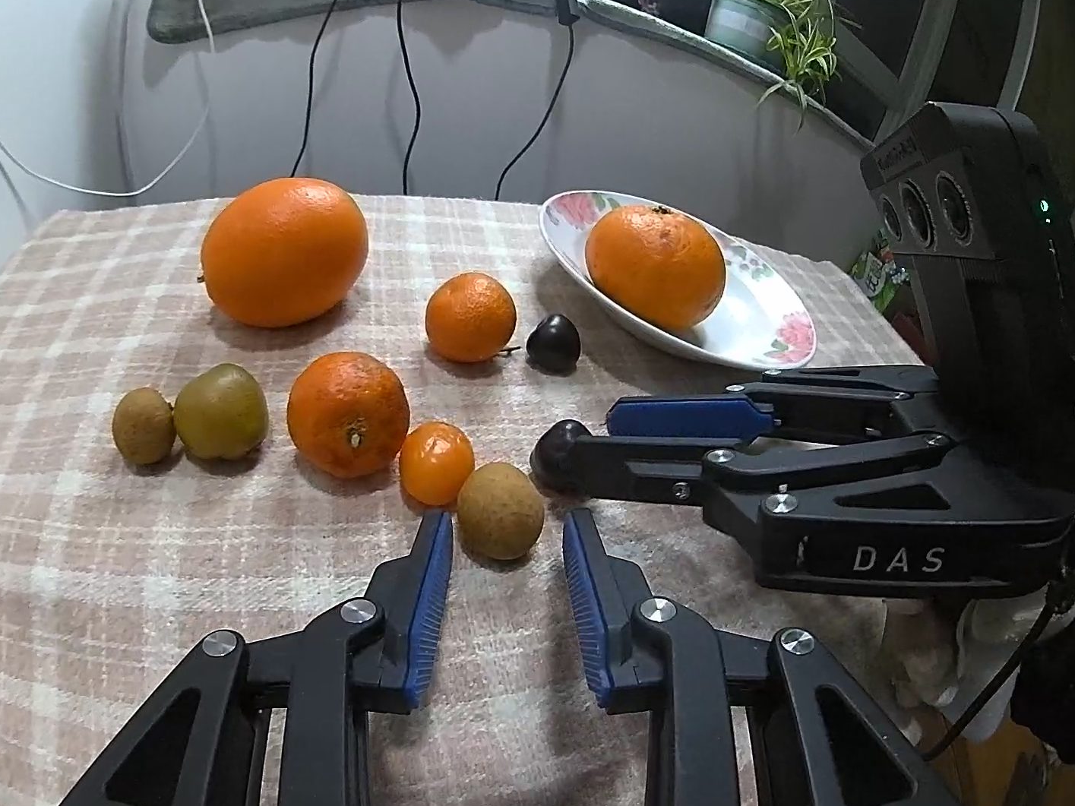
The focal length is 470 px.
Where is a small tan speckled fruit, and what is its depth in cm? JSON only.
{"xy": [502, 513], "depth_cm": 12.6}
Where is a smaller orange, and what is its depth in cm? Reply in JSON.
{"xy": [434, 458], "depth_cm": 13.7}
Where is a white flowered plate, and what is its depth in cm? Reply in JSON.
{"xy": [760, 327], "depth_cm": 25.6}
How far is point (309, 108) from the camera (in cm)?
36.8
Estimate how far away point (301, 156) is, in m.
0.41
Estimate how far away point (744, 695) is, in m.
0.06
